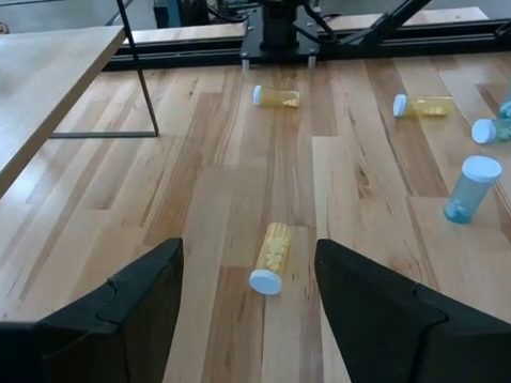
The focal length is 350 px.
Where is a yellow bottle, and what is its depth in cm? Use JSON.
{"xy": [266, 276], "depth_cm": 27.6}
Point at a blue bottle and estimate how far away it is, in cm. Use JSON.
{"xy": [482, 169], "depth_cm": 27.7}
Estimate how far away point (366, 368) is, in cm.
7.8
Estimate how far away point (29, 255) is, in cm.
35.1
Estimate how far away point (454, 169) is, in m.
0.362
